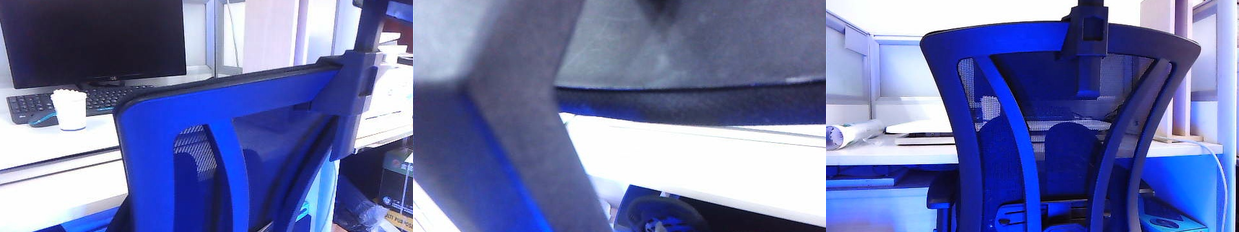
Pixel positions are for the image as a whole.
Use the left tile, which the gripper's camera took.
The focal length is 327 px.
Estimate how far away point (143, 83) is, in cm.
124.9
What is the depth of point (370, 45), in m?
0.373
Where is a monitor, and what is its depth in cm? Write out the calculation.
Pixel: (91, 25)
Opposite edges: (3, 33), (182, 23)
Size in pixels = sqrt((182 - 3)**2 + (33 - 23)**2) = 179 px
Physical size ~ 54.5 cm
Depth = focal length * physical size / size in pixels = 327 * 54.5 / 179 = 99.6 cm
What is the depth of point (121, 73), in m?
1.117
